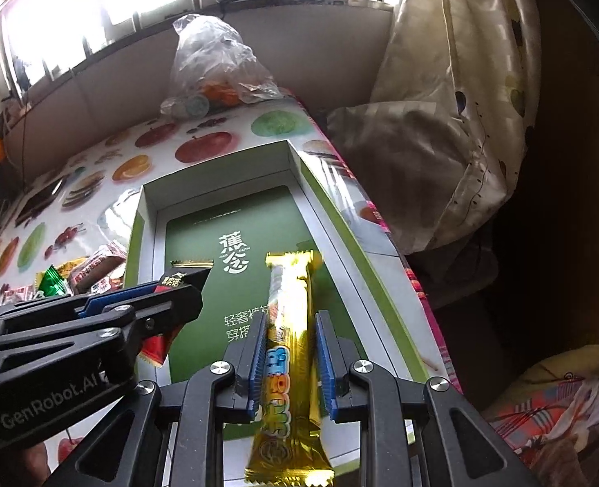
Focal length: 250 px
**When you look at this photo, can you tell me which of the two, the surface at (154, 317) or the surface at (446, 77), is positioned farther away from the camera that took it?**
the surface at (446, 77)

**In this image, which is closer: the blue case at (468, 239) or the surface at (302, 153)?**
no blue case visible

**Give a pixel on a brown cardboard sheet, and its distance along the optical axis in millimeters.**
not in the image

